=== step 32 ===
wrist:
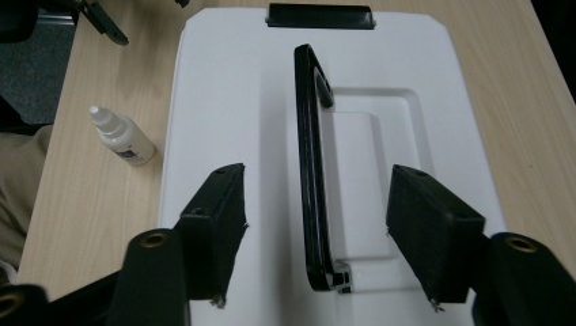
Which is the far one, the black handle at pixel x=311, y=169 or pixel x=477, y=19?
pixel x=477, y=19
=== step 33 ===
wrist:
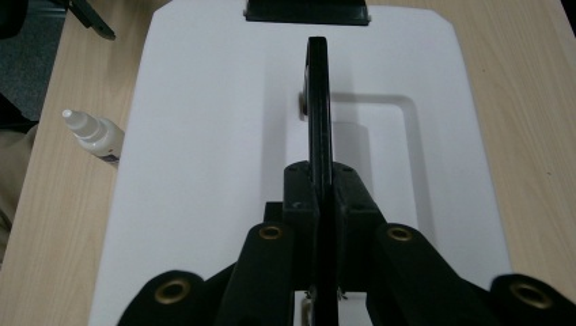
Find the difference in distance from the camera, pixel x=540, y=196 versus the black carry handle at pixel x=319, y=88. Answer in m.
approx. 0.176 metres
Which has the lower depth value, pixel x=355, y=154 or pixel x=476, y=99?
pixel x=355, y=154
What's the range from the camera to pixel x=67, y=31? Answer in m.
approx. 0.327 metres
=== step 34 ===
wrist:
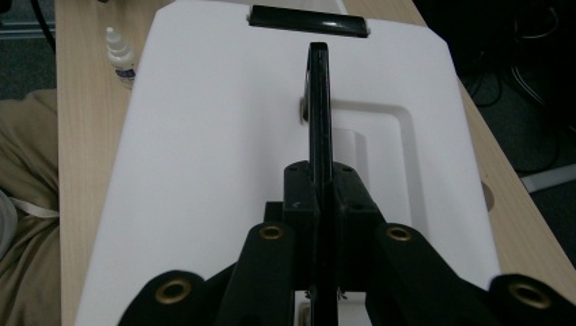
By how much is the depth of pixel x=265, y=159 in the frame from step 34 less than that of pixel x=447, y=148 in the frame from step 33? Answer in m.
0.021 metres
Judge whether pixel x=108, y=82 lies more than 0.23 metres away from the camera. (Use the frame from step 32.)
yes
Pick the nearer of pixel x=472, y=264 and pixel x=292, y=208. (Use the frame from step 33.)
pixel x=292, y=208
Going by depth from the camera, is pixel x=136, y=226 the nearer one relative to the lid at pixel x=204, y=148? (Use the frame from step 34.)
yes
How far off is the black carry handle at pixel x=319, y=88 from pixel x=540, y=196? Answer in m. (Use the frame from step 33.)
approx. 0.302 metres
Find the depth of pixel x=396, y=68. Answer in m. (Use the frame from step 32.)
approx. 0.188 metres
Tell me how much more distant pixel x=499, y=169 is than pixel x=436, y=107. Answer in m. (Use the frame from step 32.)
approx. 0.141 metres
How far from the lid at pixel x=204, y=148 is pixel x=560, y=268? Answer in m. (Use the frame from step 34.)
approx. 0.497 metres
